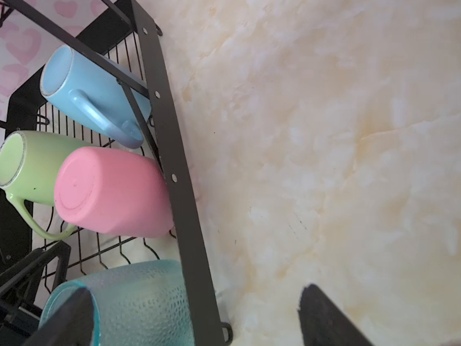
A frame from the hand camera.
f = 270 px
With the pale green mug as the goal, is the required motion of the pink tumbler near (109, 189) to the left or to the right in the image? left
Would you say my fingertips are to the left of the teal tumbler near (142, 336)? no
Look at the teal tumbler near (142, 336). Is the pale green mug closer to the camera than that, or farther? farther
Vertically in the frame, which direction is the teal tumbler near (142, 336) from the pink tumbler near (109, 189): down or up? down
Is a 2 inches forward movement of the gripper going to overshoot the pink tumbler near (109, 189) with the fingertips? no
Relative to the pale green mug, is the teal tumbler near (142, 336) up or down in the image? down
